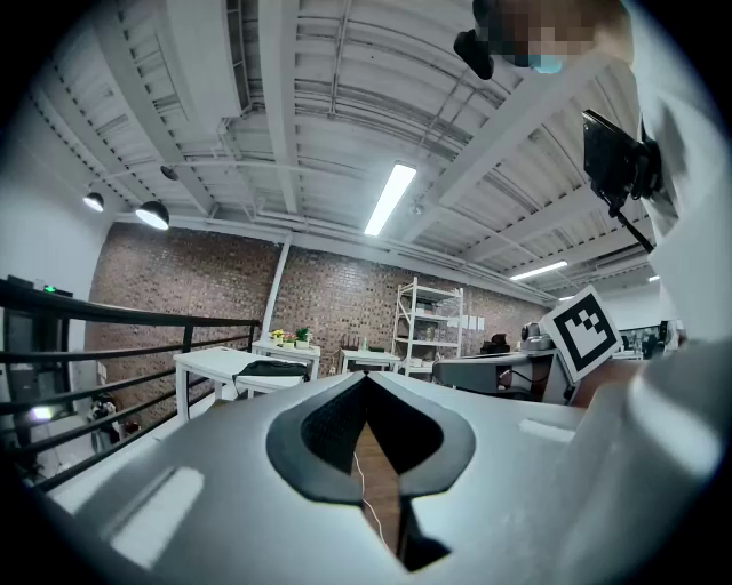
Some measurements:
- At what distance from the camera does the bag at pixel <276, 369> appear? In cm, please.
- 91.8 cm
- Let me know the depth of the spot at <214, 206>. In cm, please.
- 244.7 cm
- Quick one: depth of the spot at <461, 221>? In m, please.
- 2.529 m
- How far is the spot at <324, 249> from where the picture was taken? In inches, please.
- 116.7 in
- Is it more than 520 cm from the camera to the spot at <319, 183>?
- No
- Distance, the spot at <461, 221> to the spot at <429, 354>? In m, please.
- 2.485 m
